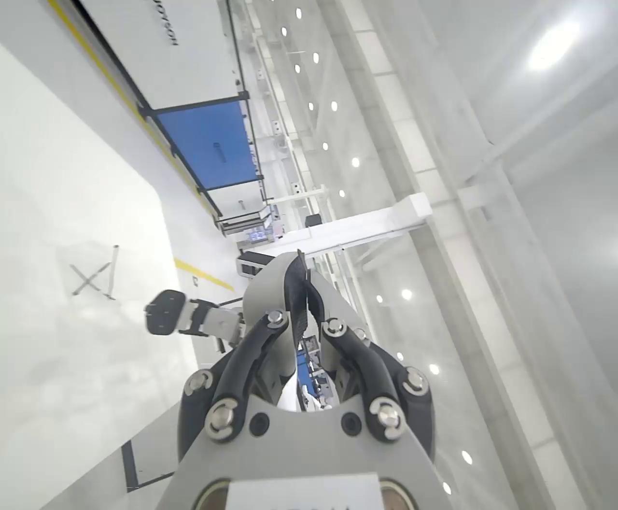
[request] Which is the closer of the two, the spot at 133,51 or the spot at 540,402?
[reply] The spot at 133,51
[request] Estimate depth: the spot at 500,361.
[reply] 2.01 m
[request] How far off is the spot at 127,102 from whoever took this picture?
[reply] 1.68 m
